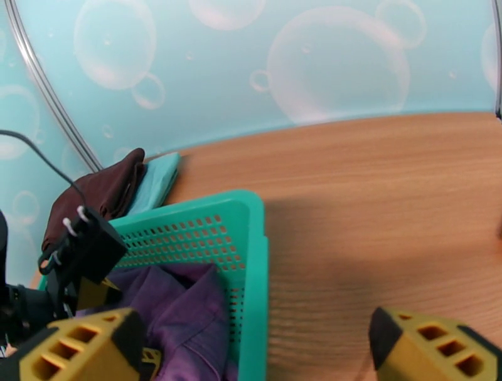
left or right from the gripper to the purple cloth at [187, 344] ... left
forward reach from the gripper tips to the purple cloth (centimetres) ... 6.2
